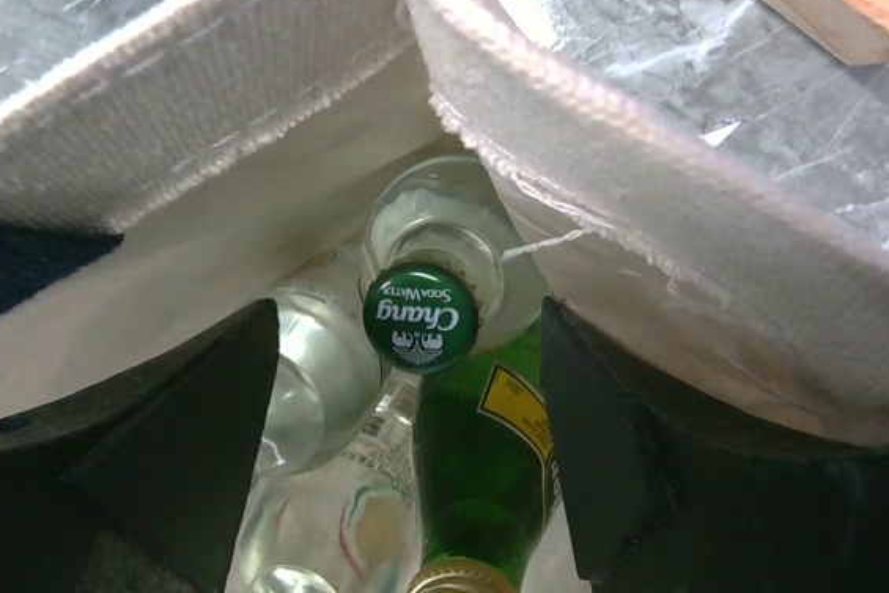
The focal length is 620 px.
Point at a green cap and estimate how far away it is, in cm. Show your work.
Pixel: (420, 310)
Edge pixels: (364, 317), (477, 317)
Apparent size = 477 − 364 = 113 px
Actual size ≈ 2.6 cm
Depth = focal length × actual size / apparent size = 620 × 2.6 / 113 = 14.3 cm
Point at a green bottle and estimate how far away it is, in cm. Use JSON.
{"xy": [486, 469], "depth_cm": 18.1}
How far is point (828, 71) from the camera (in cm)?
26.0
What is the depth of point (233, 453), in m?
0.116
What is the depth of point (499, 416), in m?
0.196
